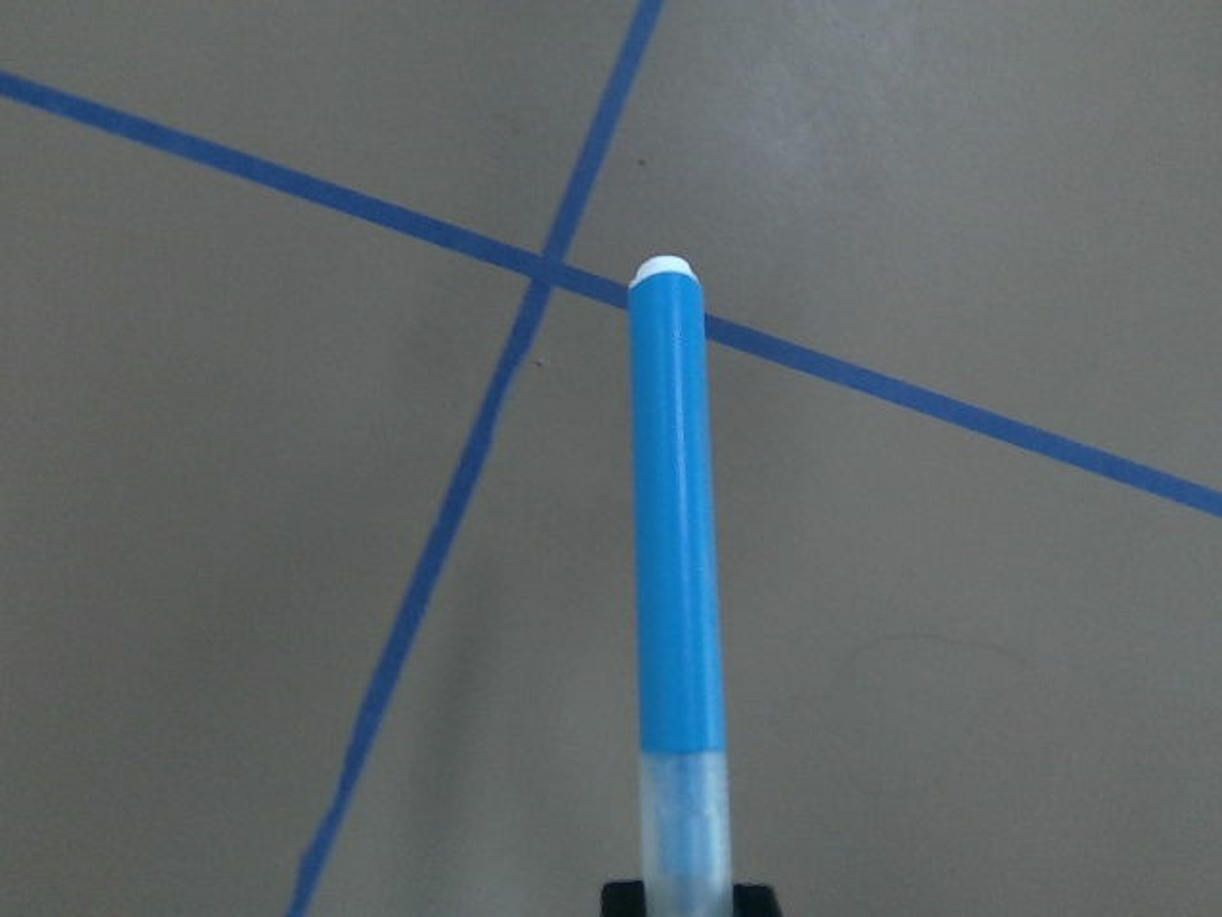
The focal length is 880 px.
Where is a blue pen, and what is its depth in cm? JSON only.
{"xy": [684, 793], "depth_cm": 14.9}
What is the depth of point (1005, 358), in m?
0.365
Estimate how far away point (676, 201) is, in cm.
34.7
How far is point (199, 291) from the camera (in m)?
0.334
